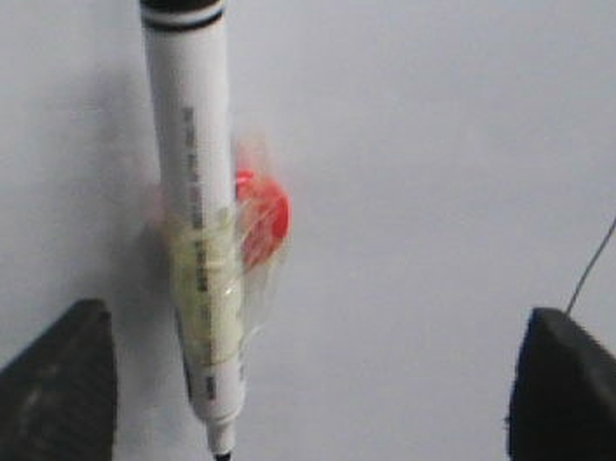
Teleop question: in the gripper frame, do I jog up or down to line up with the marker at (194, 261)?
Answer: down
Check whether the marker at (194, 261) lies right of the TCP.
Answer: no
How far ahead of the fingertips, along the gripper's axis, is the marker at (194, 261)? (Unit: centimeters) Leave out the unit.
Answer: 6.3
